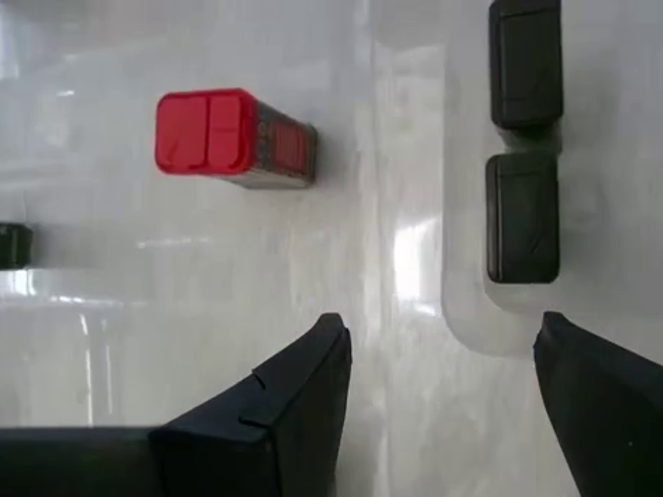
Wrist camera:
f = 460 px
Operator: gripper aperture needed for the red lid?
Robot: 50 millimetres
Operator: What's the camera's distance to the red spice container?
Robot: 225 millimetres
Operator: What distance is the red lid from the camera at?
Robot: 227 millimetres
